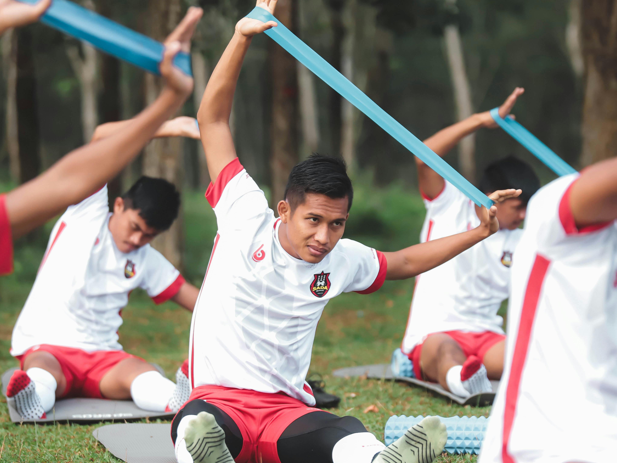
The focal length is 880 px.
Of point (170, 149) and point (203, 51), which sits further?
point (203, 51)

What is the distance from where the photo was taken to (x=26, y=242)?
1564 centimetres

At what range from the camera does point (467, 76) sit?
35679mm

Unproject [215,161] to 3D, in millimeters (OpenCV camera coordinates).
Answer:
(-458, -346, 4337)

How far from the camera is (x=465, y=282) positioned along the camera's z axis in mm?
7006

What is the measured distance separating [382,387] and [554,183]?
183 inches

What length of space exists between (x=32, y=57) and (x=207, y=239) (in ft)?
15.8

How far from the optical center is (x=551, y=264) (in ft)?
8.73

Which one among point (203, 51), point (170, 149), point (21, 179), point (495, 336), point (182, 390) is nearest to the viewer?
point (182, 390)

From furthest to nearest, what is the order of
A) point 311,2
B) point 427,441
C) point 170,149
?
1. point 311,2
2. point 170,149
3. point 427,441

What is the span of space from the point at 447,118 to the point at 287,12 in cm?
3286

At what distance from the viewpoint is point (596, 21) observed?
31.3 feet

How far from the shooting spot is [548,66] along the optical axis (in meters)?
34.7

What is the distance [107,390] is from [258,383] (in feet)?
7.86

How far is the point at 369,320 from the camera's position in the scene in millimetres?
11512

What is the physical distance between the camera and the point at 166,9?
10.9 m

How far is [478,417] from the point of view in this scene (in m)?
5.10

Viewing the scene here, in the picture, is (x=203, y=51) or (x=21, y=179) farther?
(x=203, y=51)

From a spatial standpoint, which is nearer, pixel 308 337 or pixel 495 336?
pixel 308 337

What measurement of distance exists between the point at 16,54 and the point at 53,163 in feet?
107

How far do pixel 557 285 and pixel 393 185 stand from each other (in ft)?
65.7

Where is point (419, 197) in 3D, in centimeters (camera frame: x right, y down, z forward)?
(255, -78, 2019)

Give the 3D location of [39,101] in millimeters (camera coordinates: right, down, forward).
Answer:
(-12584, -6092, 41266)
